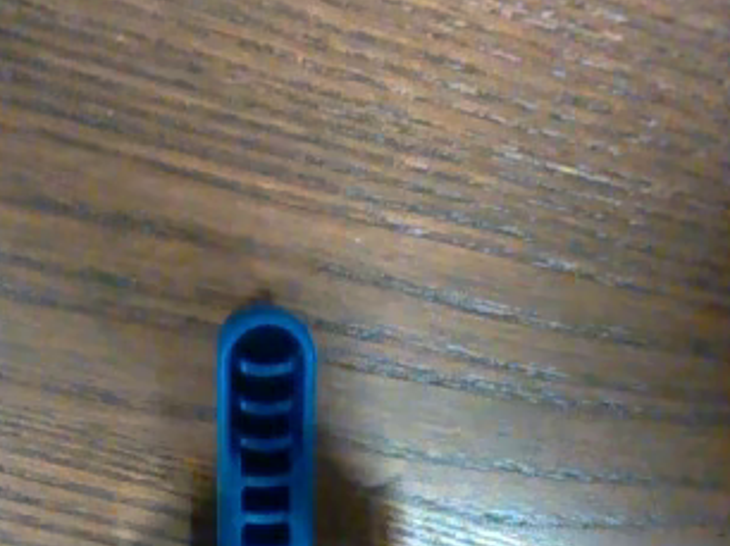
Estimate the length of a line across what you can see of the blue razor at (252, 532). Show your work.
Actual span ≈ 1.1 cm
Edge pixels: (218, 532), (311, 532)
Apparent span = 311 - 218 = 93 px
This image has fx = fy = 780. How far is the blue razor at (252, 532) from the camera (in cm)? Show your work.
Distance from the camera = focal length · actual span / apparent span = 780 · 1.1 / 93 = 9.2 cm
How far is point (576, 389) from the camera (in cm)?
9.9
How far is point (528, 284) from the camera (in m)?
0.096
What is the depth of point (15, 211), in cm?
8.8
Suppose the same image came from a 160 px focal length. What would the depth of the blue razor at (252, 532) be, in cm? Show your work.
Distance from the camera = focal length · actual span / apparent span = 160 · 1.1 / 93 = 1.9 cm
